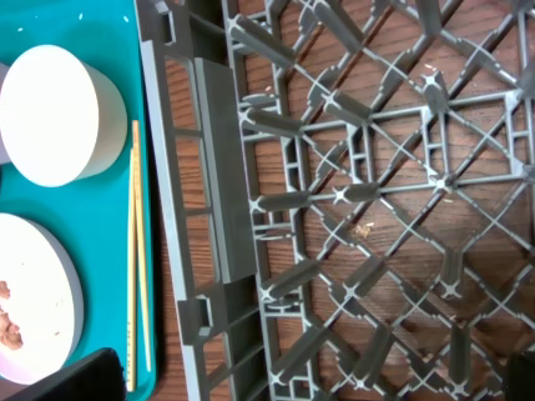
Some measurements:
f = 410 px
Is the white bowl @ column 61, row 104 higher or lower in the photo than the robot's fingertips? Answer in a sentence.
In the photo, the white bowl @ column 61, row 104 appears higher than the robot's fingertips.
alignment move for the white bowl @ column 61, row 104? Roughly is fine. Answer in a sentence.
Move the gripper 218mm to the left and 21mm up.
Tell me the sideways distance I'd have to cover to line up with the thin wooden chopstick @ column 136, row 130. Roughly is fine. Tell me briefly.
From here, 164mm to the left.
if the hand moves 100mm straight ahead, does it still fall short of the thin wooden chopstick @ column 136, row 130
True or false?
true
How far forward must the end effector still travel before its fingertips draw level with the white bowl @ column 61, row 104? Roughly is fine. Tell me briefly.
281mm ahead.
